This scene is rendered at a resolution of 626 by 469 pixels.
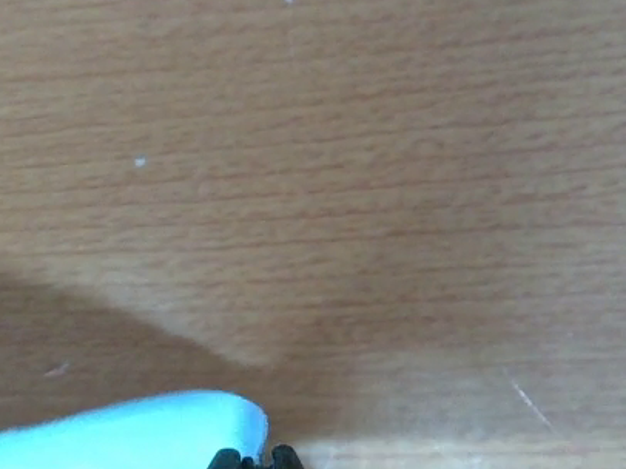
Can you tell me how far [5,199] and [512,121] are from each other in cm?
8.0

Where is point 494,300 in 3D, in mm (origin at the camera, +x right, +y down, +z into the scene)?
(28, 10, 97)

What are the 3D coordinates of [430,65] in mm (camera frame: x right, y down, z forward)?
(16, -24, 89)

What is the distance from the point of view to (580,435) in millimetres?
102

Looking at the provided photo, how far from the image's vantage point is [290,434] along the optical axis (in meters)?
0.103

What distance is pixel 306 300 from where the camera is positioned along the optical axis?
9.7 cm

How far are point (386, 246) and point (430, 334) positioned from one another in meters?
0.016

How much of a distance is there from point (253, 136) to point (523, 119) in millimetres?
39

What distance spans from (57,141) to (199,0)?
0.031 metres

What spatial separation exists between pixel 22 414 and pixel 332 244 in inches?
2.54

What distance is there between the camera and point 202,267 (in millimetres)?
97

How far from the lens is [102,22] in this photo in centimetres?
8.8

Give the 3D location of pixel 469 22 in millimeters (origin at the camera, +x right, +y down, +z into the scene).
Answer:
(21, -29, 88)

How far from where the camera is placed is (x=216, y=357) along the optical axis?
10.0 centimetres

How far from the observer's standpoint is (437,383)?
0.329ft

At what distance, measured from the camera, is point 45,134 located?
0.092 metres

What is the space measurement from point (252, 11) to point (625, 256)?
6.6 cm

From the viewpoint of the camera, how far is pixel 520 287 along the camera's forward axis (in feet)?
0.316
